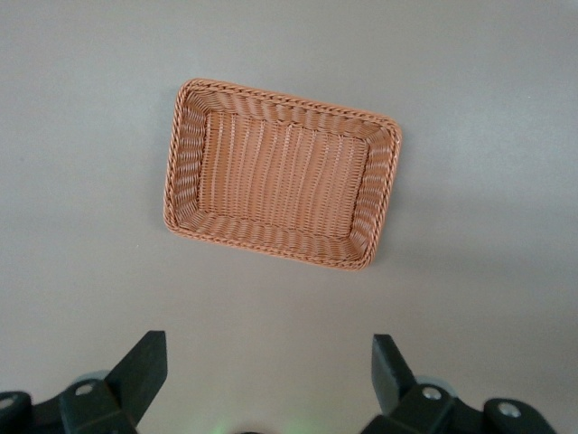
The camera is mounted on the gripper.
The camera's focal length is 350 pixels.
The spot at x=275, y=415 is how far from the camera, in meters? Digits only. 0.694
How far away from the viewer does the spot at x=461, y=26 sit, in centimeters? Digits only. 54.8
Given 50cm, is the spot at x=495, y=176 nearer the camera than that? no
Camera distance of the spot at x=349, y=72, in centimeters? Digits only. 56.7
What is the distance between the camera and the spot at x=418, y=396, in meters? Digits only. 0.104
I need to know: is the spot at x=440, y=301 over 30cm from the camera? yes
